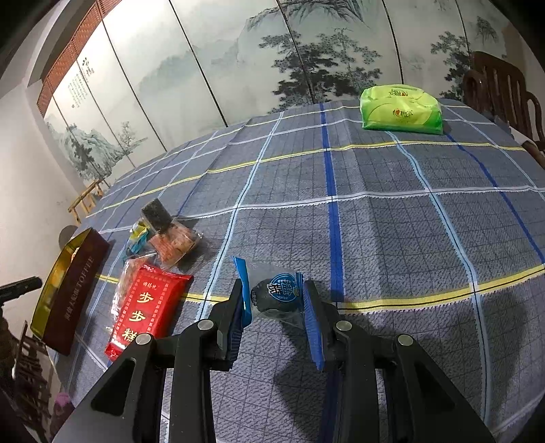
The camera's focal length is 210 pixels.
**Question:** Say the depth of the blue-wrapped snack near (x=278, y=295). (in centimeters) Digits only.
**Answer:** 10.5

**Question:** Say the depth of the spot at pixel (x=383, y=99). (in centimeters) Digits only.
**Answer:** 24.4

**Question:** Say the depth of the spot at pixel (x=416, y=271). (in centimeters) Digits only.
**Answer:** 12.1

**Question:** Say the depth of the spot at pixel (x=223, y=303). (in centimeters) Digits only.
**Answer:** 9.2

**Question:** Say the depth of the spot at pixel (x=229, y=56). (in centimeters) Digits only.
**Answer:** 75.3

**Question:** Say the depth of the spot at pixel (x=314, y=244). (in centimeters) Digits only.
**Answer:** 17.0

